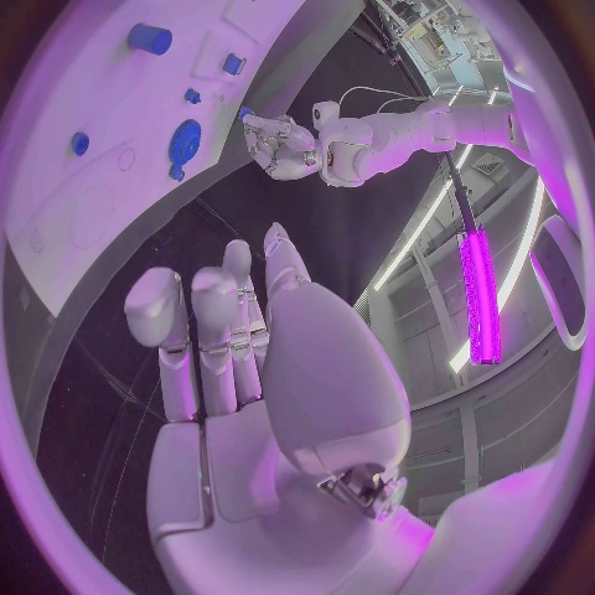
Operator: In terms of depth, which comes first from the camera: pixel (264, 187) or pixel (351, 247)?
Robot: pixel (264, 187)
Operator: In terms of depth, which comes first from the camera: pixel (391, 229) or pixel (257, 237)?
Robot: pixel (257, 237)
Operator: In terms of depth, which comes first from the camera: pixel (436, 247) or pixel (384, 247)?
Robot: pixel (384, 247)
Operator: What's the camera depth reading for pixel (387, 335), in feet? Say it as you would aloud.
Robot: seven feet
